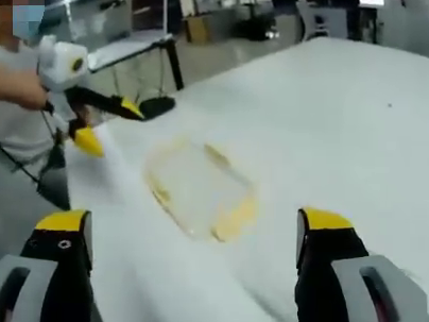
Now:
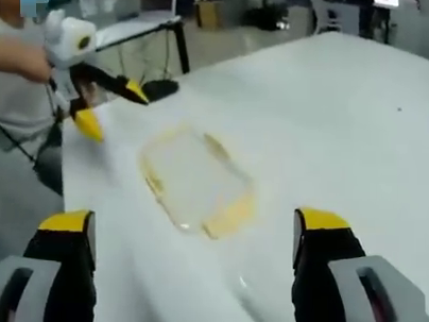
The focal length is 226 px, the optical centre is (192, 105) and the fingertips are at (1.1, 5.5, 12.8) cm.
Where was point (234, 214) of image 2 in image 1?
[237, 216]
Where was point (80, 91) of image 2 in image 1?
[77, 113]
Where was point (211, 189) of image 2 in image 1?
[215, 196]
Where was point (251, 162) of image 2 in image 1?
[250, 167]
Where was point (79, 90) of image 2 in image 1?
[76, 112]
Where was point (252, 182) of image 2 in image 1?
[252, 185]
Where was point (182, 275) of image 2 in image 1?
[193, 278]
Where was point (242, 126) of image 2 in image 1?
[240, 135]
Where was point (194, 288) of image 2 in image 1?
[207, 290]
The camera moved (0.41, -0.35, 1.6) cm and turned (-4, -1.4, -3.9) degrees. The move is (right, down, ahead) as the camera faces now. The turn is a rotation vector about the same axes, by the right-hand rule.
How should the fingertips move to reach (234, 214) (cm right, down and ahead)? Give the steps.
Match in image 1: (237, 216)
Lens distortion: too large to triangulate
Estimated depth ≈ 22.5 cm
Right of the camera ≈ 4.5 cm
Down from the camera ≈ 11.9 cm
Offset = (right, down, depth) - fingertips = (4.5, 11.9, 22.5) - (1.1, 5.5, 12.8) = (3.4, 6.4, 9.7) cm
Between the fingers? no
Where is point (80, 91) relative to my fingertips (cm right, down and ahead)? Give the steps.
Match in image 1: (77, 113)
Lens distortion: too large to triangulate
Estimated depth ≈ 30.1 cm
Right of the camera ≈ -16.5 cm
Down from the camera ≈ -2.0 cm
Offset = (right, down, depth) - fingertips = (-16.5, -2.0, 30.1) - (1.1, 5.5, 12.8) = (-17.6, -7.5, 17.3) cm
Between the fingers? no
